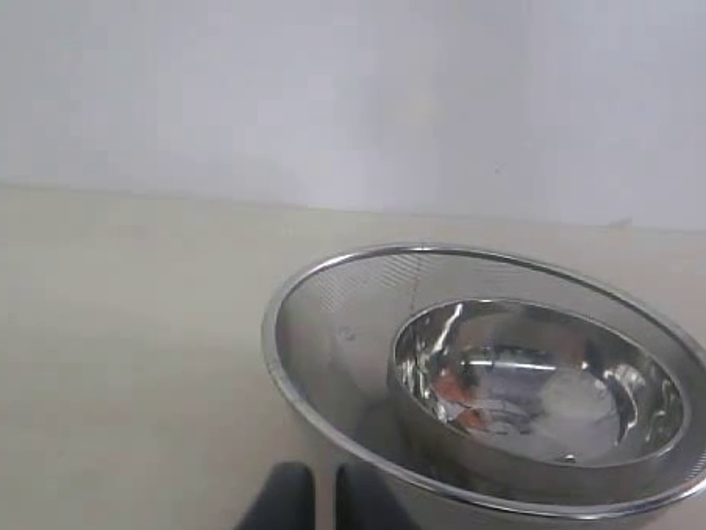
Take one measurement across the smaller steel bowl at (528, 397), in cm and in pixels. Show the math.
Real size ≈ 10.8 cm
Edge pixels: (389, 375), (686, 426)
Apparent size = √((686 − 389)² + (426 − 375)²) = 301 px
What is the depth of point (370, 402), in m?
0.34
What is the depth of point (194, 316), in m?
0.51
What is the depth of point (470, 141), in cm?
66.5
